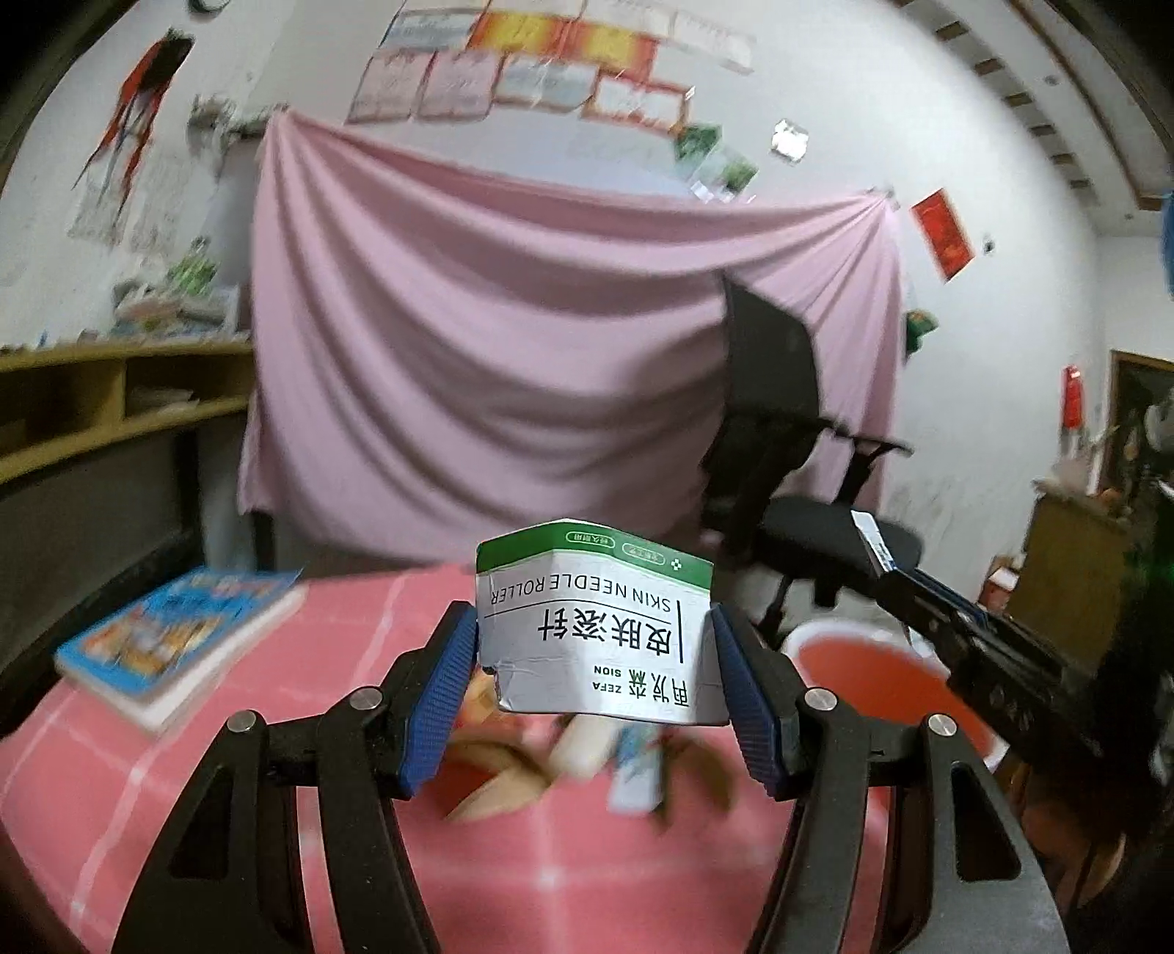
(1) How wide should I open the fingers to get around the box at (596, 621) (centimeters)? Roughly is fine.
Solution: 6 centimeters
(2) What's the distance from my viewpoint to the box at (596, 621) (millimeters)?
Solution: 97 millimeters
